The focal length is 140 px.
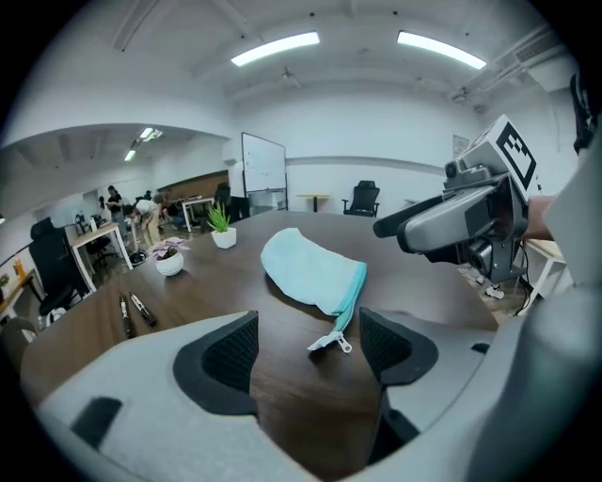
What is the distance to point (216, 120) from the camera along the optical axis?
85.60 inches

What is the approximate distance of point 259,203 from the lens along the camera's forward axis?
8.970ft

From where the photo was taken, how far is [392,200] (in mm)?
2560

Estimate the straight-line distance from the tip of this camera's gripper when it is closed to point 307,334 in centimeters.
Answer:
7.3

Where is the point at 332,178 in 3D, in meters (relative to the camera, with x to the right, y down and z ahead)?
(0.533, -1.289, 2.743)

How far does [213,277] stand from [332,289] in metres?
0.23

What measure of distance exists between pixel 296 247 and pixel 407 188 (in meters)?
3.10

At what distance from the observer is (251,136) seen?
70.19 inches

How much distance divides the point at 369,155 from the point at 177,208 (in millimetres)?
4984

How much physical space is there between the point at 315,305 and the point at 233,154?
3819 millimetres

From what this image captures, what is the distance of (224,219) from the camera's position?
0.35 metres

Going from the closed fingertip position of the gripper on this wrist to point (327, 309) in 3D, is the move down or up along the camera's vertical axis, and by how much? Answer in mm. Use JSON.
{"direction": "down", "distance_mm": 34}

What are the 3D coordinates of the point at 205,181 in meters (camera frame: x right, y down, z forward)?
(-3.072, -1.833, 3.609)

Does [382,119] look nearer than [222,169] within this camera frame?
Yes

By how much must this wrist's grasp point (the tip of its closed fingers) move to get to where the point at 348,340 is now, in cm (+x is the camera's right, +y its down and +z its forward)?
(4.1, 6.2, 3.3)

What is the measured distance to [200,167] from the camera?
3.44 m

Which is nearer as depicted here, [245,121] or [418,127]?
[418,127]

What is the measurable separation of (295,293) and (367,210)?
2612mm

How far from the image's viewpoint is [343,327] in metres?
0.14

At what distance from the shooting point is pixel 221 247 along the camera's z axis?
1.182ft

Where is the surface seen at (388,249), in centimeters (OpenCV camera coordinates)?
(22.4, 2.4, 35.5)

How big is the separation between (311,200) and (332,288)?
299.5cm

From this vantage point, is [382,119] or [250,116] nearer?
[382,119]

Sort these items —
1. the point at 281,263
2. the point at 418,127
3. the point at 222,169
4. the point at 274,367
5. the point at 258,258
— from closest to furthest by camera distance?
the point at 274,367 → the point at 281,263 → the point at 258,258 → the point at 418,127 → the point at 222,169

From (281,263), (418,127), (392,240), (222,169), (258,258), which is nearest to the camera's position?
(281,263)

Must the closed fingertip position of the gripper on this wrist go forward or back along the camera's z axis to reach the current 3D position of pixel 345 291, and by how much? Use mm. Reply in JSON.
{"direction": "forward", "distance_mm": 88}

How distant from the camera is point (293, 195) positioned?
309.8 cm
